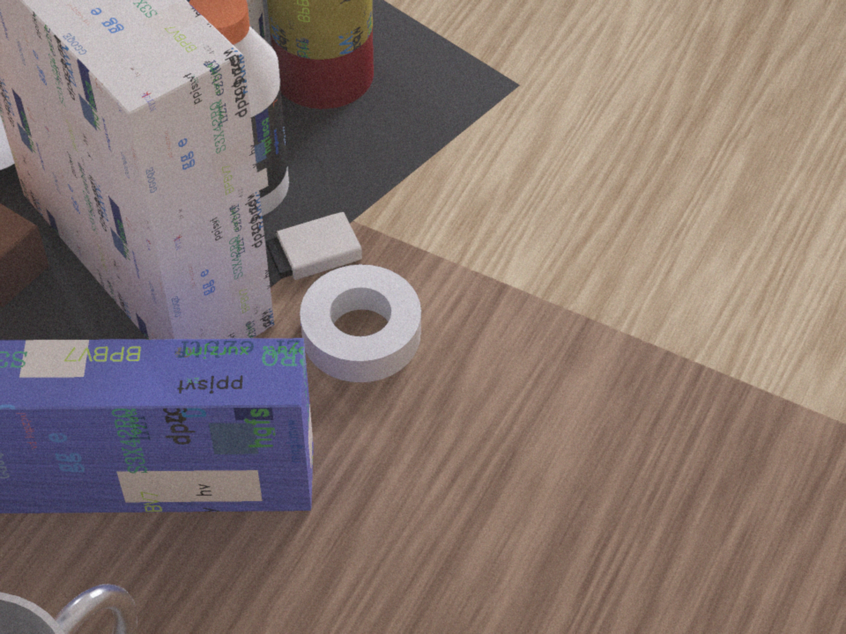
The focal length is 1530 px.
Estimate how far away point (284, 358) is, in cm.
68.1
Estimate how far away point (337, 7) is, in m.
0.843
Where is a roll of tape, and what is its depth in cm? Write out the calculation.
Position in the image: (360, 350)
Endpoints: (301, 323), (420, 323)
Apparent size = 420 - 301 = 119 px
Actual size: about 6.1 cm
Depth = focal length * actual size / apparent size = 1530 * 6.1 / 119 = 78.4 cm
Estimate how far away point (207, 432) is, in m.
0.681
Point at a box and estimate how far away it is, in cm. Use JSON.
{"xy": [141, 157], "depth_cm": 65.2}
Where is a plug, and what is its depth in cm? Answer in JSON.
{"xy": [314, 246], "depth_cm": 82.5}
